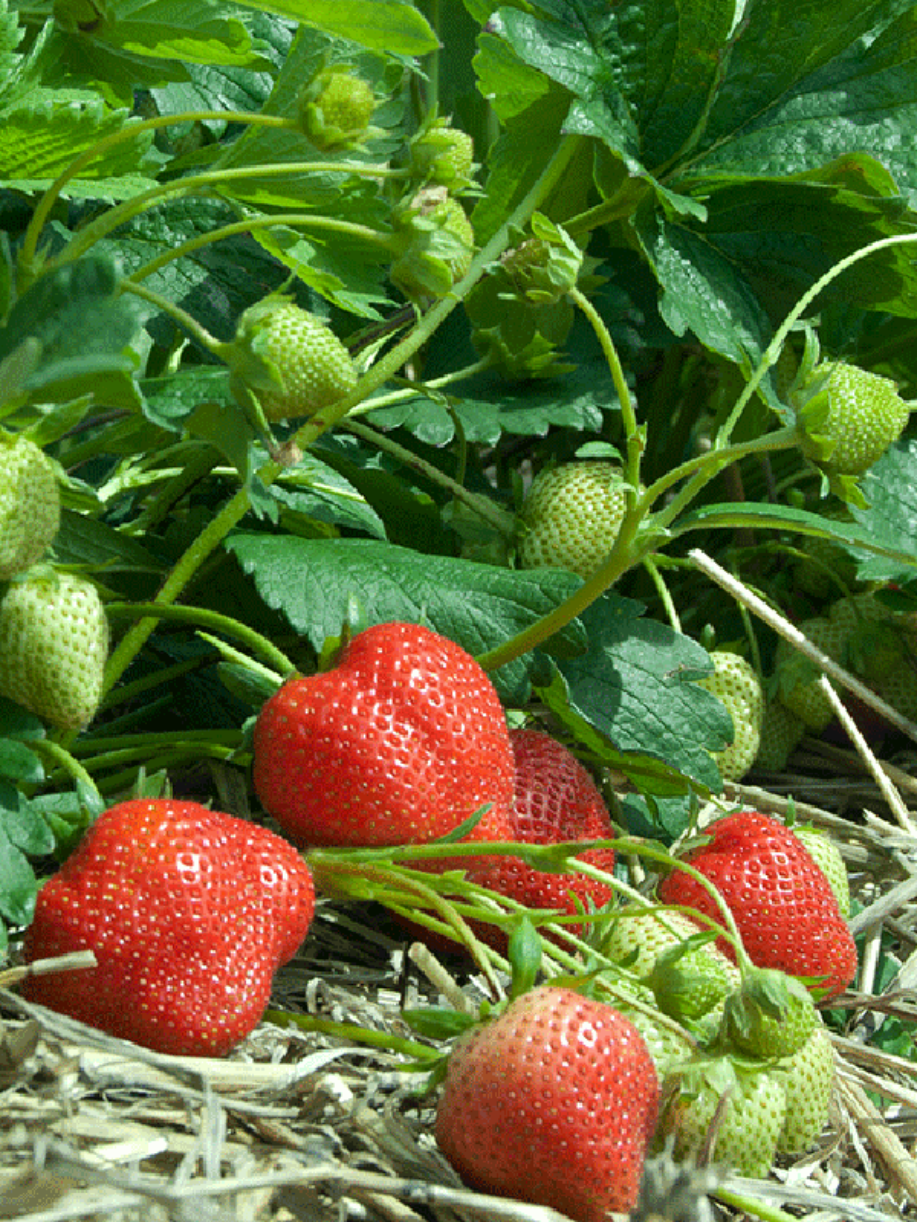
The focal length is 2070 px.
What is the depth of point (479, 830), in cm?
33.1
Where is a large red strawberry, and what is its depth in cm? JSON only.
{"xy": [170, 924], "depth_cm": 29.9}
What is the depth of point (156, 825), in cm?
30.5
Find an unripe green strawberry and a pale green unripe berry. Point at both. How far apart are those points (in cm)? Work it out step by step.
Unripe green strawberry: pixel (674, 967), depth ~ 30.5 cm
Pale green unripe berry: pixel (572, 517), depth ~ 39.8 cm
Gap in the image plane ~ 7.1 cm
Depth gap = 39.8 - 30.5 = 9.3 cm
Distance = sqrt(gap in the image plane**2 + depth gap**2) = sqrt(7.1**2 + 9.3**2) = 11.7 cm
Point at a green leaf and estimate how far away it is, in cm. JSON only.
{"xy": [401, 591], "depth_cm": 36.0}
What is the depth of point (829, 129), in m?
0.422
